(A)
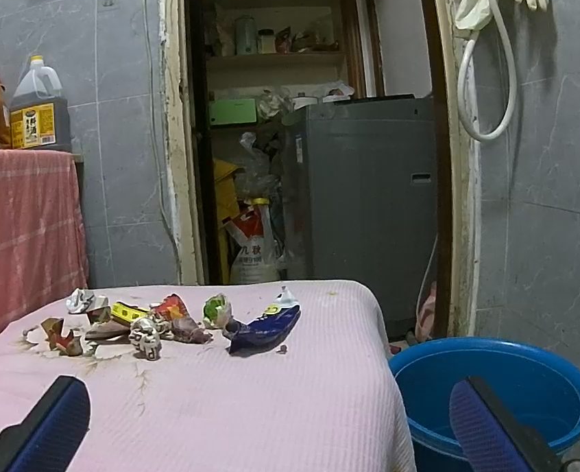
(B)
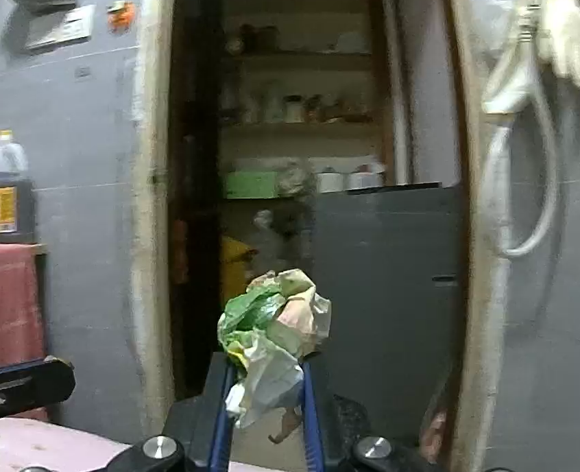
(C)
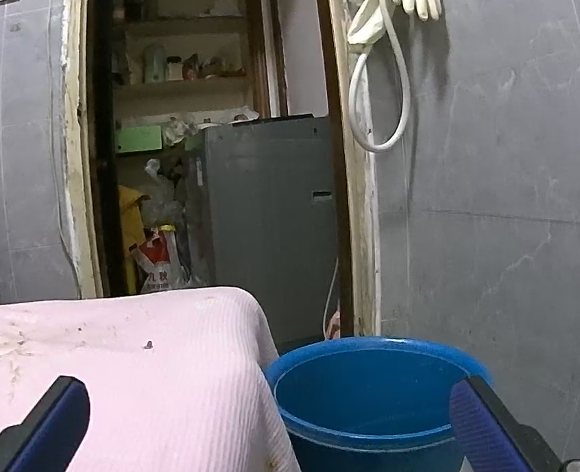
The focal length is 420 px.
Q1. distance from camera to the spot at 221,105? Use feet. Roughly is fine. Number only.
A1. 7

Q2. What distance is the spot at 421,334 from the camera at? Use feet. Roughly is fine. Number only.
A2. 4

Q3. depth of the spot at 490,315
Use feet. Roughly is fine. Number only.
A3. 3

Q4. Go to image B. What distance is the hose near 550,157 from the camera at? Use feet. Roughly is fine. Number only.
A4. 2

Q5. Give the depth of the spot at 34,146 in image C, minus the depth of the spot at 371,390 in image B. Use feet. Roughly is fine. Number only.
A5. -1

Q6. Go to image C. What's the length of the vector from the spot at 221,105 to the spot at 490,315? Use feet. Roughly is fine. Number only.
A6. 6

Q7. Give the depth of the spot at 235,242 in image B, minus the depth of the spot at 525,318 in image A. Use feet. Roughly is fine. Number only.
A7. 3

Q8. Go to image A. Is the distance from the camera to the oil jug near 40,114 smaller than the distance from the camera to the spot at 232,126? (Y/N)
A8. Y

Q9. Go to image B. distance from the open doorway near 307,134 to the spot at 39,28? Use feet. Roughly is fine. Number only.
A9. 5

